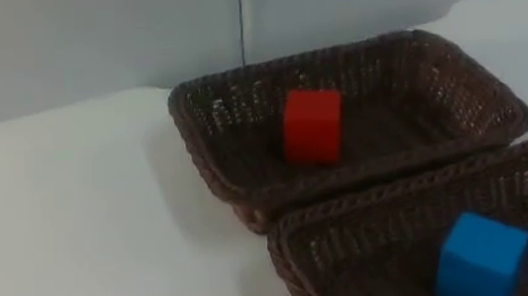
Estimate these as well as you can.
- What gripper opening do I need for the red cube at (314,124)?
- 5.2 cm
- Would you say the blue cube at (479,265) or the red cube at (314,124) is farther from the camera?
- the red cube
